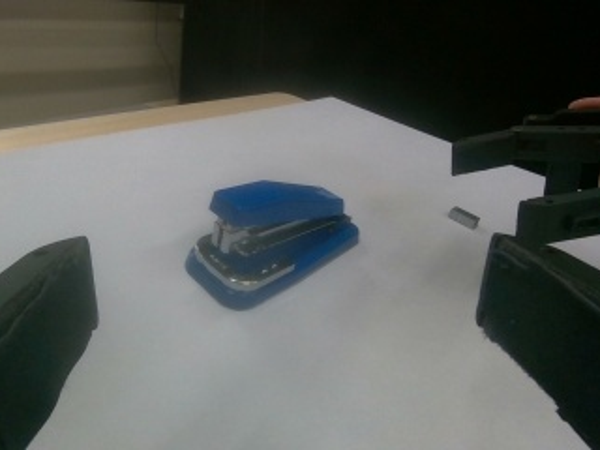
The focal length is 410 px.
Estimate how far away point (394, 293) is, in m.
0.27
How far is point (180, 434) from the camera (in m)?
0.17
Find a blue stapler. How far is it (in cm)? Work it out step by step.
Position in the image: (282, 229)
Endpoints: (192, 274), (329, 193)
Size in pixels = √((329 - 192)² + (274 - 193)²) = 159 px
Actual size ≈ 10.9 cm
Depth = focal length · actual size / size in pixels = 410 · 10.9 / 159 = 28.1 cm
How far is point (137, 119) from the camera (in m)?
0.52
